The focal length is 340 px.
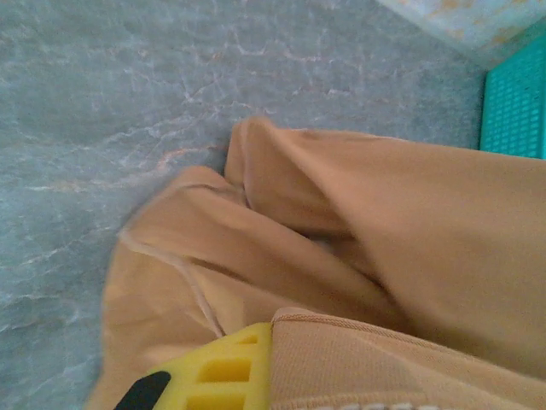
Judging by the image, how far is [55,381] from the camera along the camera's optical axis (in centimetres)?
24.6

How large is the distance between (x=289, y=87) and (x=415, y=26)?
0.850 feet

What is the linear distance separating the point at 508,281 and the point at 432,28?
505mm

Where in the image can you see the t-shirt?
[384,222]

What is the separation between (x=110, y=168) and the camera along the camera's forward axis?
273 mm

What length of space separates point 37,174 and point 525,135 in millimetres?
585

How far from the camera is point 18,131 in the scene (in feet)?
0.797

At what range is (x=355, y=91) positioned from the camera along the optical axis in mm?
416

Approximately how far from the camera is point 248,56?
1.125ft

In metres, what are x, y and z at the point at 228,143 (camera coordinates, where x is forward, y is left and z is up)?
(0.327, 0.039, 0.060)

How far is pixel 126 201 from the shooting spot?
278mm

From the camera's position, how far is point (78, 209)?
10.23 inches

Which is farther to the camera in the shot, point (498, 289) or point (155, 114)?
point (155, 114)

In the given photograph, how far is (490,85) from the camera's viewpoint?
55.4 centimetres

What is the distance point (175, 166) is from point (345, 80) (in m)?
0.239

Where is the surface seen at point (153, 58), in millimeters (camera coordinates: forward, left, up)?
(295, 102, 130)

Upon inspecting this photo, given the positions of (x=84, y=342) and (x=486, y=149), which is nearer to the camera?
(x=84, y=342)

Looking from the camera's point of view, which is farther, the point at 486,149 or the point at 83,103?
the point at 486,149
